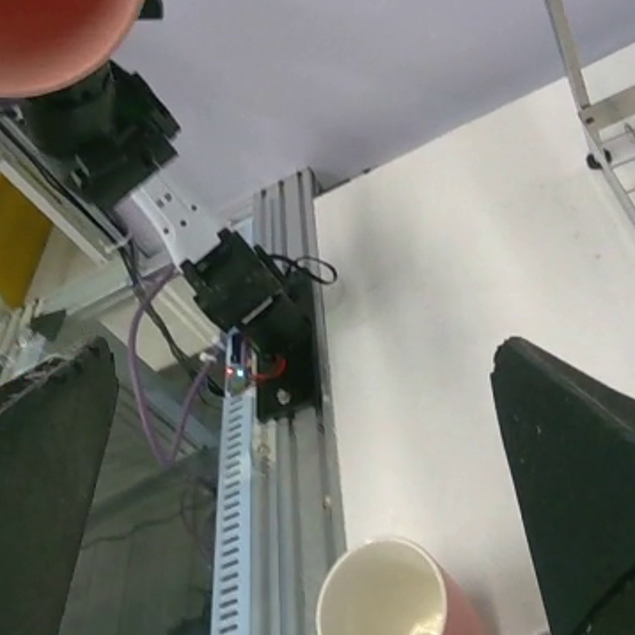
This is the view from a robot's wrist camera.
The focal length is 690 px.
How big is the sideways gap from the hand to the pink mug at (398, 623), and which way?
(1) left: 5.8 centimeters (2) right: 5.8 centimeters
2

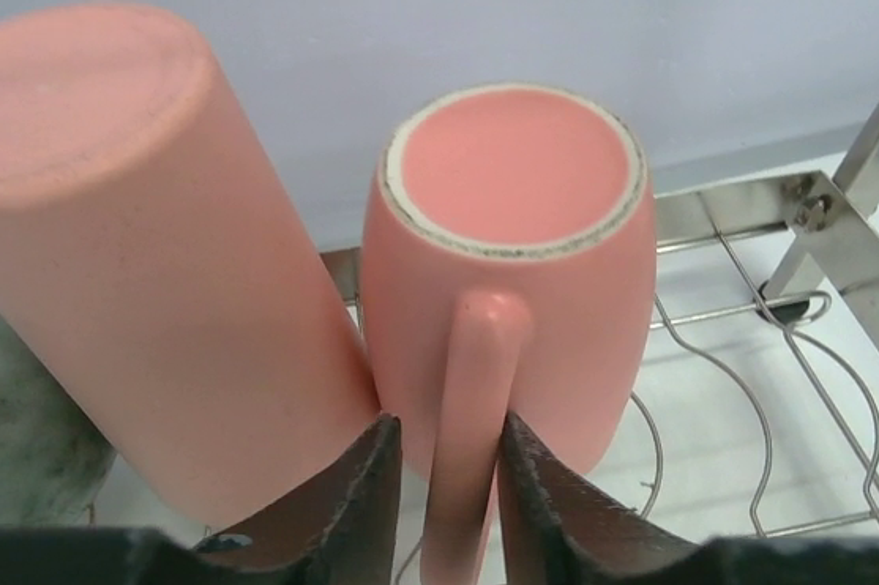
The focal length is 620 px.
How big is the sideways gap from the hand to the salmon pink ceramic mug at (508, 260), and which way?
right: 1.1 centimeters

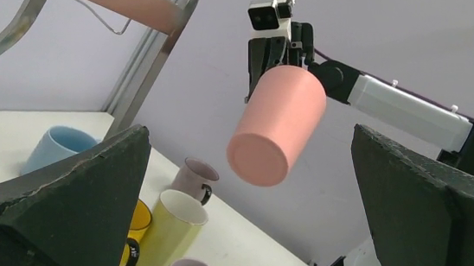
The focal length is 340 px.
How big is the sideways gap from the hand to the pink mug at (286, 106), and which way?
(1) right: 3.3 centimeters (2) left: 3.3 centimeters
1

